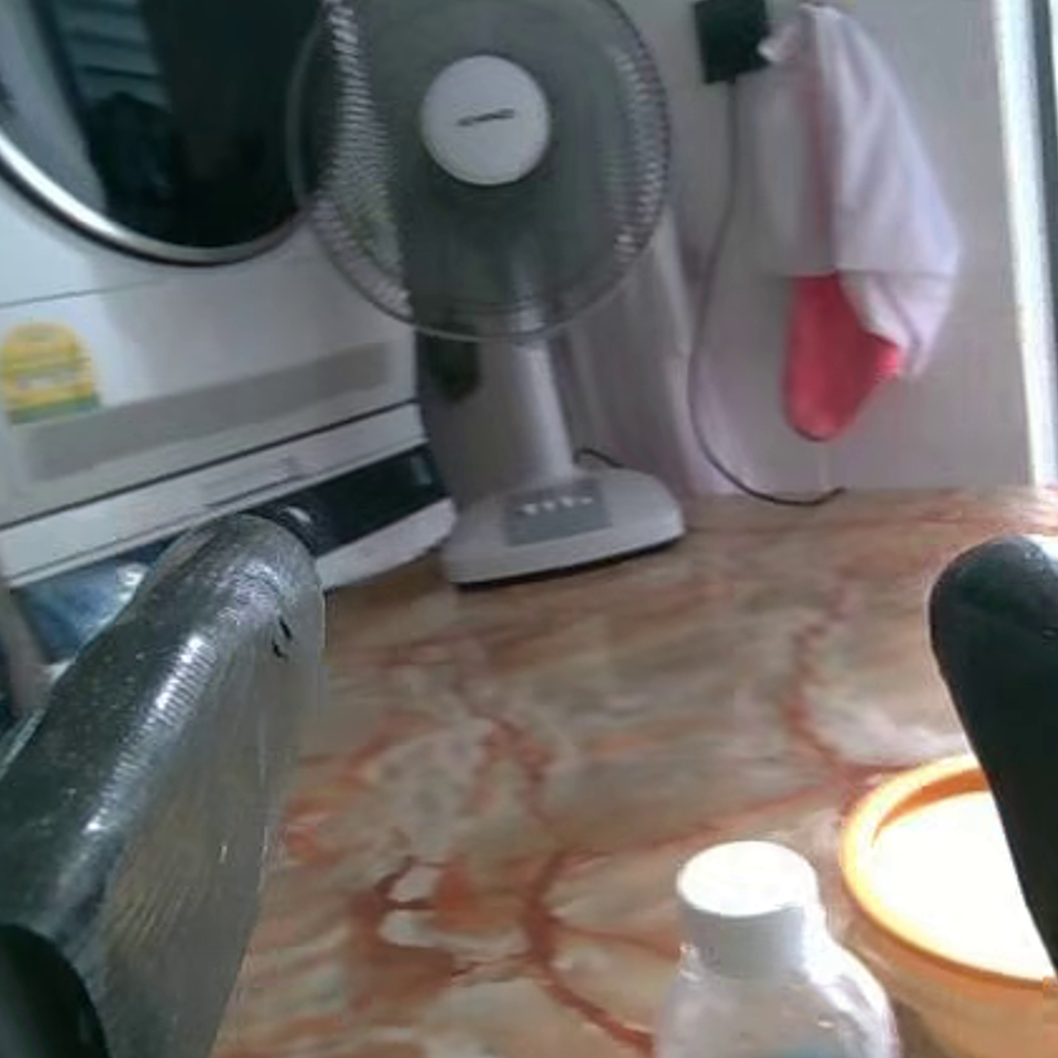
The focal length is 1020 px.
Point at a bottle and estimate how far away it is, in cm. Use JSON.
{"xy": [774, 1046], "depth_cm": 21.5}
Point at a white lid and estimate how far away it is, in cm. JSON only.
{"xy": [746, 895], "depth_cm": 21.8}
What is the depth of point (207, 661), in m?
0.07
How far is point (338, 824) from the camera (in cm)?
56.9
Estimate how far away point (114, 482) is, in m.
1.00
